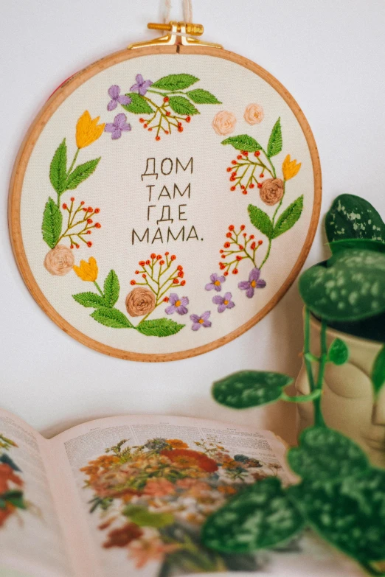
The distance between the lens and the yellow tulip embroidery at <88, 130> is 521 mm.
The green houseplant leaf at <254, 519> and the gold metal clasp at <176, 35> sit about 298 mm from each other.
The wooden embroidery hoop at <40, 126> and the yellow tulip embroidery at <88, 130> sit about 30 mm from each other.
The nearer to the camera, of the gold metal clasp at <176, 35> and the green houseplant leaf at <254, 519>, is the green houseplant leaf.
